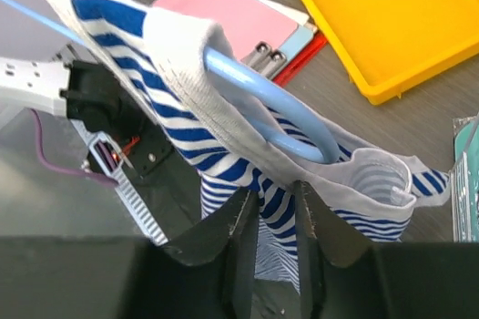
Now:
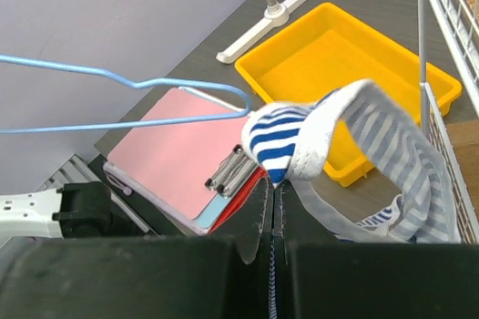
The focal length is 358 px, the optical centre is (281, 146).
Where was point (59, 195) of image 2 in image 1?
[67, 71]
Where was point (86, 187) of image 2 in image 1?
[96, 68]
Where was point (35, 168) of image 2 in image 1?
[41, 40]
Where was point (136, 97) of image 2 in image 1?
out of view
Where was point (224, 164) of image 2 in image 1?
[245, 62]
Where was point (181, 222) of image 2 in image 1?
hidden
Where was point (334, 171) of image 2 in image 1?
[366, 86]
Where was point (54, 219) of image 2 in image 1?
[61, 96]
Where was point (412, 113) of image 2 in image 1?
[466, 34]
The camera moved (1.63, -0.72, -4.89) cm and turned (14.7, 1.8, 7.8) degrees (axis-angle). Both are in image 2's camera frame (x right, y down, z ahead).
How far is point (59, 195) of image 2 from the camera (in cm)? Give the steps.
Same point in image 1: (67, 71)
Lens distortion: small
Without the rotation = (67, 71) rotated by (-14.7, -1.8, -7.8) degrees = (52, 194)
Parallax in x = 52 - 59 = -7 px, too small to triangulate
Estimated depth ≈ 53.5 cm
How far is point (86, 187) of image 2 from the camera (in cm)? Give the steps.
Same point in image 1: (96, 68)
Lens distortion: small
Without the rotation = (96, 68) rotated by (-14.7, -1.8, -7.8) degrees = (81, 187)
Parallax in x = 81 - 86 = -5 px, too small to triangulate
Estimated depth ≈ 56.8 cm
